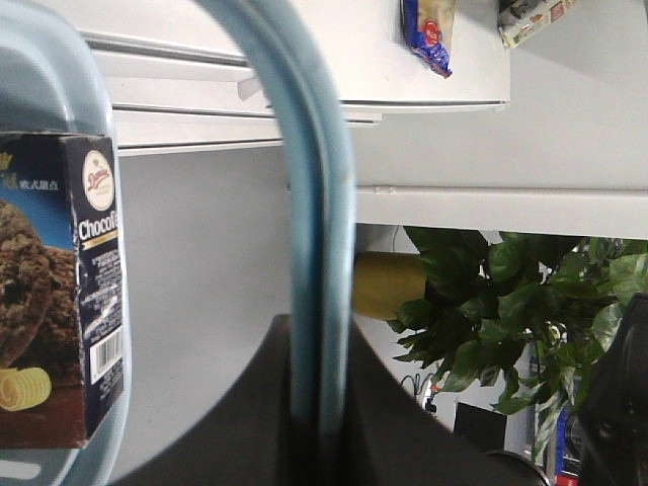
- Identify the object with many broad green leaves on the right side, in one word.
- Plant
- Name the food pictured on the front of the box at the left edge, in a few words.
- Chocolate-coloured cookies
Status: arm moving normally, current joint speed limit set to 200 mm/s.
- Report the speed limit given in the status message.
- 200 mm/s
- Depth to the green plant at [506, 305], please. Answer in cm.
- roughly 146.0 centimeters
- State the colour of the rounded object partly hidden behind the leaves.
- It is yellow.
